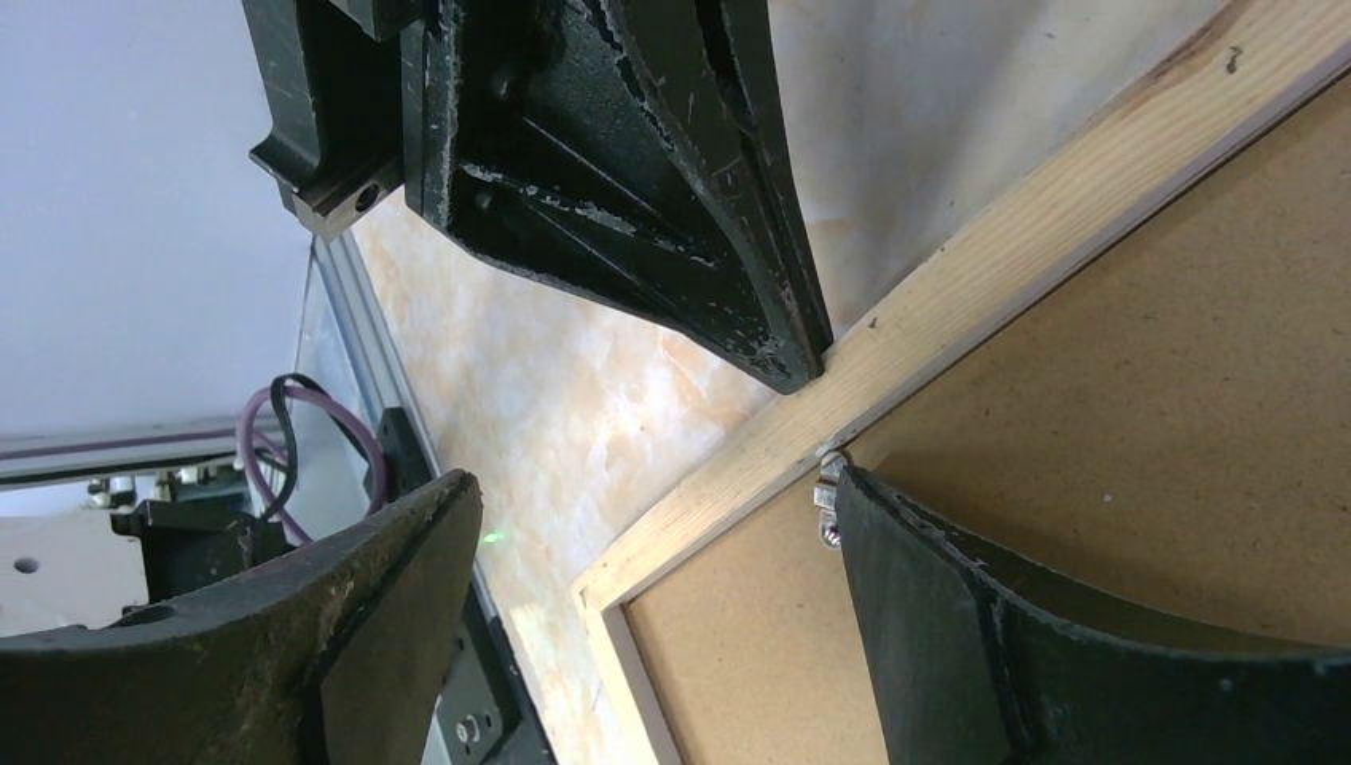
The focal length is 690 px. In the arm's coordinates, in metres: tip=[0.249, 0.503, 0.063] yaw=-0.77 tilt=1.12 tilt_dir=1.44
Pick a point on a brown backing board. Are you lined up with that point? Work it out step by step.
Brown backing board: at (1128, 439)
Going straight down, the gripper lands at: (740, 469)
Offset right in the picture ≈ 0.078 m
Offset up in the picture ≈ 0.016 m
Picture right, in the arm's axes = (cos(yaw), sin(yaw)) = (cos(-0.77), sin(-0.77)) = (0.718, -0.696)
Picture up, in the arm's axes = (-sin(yaw), cos(yaw)) = (0.696, 0.718)
Move = offset right × picture right + offset up × picture up = 0.078 × (0.718, -0.696) + 0.016 × (0.696, 0.718) = (0.067, -0.043) m
Goal = tip + move = (0.249, 0.503) + (0.067, -0.043) = (0.316, 0.460) m
Distance to move = √(0.067² + (-0.043)²) = 0.080 m
Lined up (within 0.02 m)? 0.080 ≥ 0.02, so no
